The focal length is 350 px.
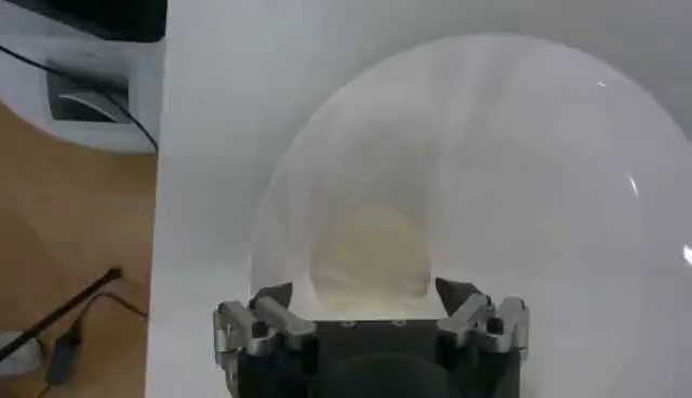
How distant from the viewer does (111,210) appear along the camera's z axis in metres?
0.97

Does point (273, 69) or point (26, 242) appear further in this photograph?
point (26, 242)

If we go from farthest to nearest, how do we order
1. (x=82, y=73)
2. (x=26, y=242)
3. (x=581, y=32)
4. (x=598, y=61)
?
(x=26, y=242) → (x=82, y=73) → (x=581, y=32) → (x=598, y=61)

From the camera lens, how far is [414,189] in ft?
0.79

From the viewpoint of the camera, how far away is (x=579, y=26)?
244 mm

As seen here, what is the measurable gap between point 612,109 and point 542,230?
3.56 inches

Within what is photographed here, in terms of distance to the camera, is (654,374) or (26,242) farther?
(26,242)

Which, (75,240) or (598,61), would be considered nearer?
(598,61)

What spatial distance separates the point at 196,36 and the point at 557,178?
0.878 feet

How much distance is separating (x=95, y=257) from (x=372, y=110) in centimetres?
106.3

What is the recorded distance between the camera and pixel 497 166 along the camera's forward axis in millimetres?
240

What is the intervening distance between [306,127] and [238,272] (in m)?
0.11

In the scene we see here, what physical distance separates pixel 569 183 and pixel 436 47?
0.13 meters

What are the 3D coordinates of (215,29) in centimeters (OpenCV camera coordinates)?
(-9.1, -11.9, 24.0)

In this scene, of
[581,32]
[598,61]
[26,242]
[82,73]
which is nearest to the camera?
[598,61]

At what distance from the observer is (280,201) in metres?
0.22

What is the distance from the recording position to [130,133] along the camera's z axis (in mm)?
754

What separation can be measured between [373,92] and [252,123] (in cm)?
8.6

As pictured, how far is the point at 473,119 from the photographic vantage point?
23.2cm

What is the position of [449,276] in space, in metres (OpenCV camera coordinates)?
(0.070, 0.050, 0.246)

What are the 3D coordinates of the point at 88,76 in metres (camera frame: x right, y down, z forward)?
(-0.574, -0.281, 0.766)

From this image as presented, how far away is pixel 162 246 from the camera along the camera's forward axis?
244mm

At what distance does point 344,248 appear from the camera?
0.785 ft
